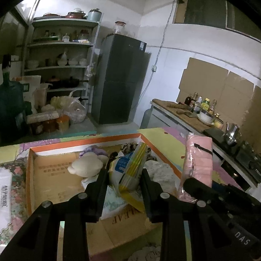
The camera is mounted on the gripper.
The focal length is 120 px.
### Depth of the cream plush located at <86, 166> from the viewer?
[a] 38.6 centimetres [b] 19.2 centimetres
b

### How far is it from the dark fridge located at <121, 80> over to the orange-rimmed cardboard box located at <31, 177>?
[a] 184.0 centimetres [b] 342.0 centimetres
a

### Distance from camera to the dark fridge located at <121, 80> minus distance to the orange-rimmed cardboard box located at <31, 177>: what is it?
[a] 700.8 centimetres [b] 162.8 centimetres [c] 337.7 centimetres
b

